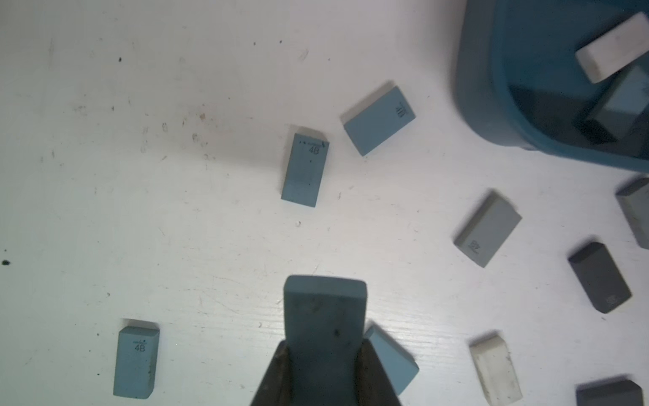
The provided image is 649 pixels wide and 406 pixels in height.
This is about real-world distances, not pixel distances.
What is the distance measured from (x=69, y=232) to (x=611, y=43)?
396 millimetres

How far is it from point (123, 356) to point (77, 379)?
1.84 inches

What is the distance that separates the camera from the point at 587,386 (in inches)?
8.92

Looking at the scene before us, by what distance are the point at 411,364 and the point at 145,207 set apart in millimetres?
220

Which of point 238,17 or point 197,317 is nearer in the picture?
point 238,17

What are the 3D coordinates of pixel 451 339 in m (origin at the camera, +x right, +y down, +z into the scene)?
(0.097, 0.097, 0.220)

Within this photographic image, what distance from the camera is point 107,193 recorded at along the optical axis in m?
0.201

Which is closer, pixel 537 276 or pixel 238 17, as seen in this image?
pixel 238 17

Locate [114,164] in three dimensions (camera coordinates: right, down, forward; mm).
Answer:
(-147, -26, 199)

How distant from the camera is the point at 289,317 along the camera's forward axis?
8.7 centimetres

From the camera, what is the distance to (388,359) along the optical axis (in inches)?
8.29

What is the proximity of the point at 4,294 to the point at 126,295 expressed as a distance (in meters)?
0.086

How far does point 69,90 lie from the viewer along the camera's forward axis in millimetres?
194

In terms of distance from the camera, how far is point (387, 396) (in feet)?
0.232

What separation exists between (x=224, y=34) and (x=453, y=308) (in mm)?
249

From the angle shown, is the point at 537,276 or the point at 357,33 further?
the point at 537,276

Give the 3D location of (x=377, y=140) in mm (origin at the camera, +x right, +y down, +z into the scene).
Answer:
(37, -41, 195)

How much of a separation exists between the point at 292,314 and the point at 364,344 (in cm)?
2.5

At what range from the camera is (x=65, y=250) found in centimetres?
20.5

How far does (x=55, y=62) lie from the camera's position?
0.191 meters

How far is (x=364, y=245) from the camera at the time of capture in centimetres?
21.0
